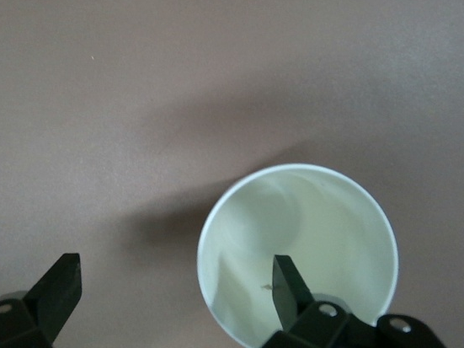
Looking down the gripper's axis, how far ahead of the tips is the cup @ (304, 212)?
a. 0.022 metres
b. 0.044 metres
b

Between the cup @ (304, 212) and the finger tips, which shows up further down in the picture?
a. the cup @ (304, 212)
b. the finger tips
b

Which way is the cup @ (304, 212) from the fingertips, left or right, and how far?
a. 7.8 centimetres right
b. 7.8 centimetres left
a

